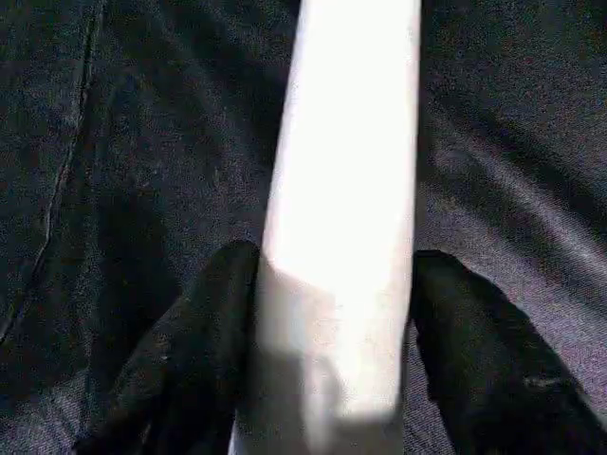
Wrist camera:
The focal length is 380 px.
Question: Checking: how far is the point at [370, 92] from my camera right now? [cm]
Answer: 9.7

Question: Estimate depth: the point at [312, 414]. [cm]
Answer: 7.5

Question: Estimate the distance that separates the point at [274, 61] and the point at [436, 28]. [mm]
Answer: 71

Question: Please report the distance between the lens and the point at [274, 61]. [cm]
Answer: 16.5

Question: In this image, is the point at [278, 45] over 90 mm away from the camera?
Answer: Yes.

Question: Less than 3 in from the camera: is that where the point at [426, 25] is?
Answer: No.

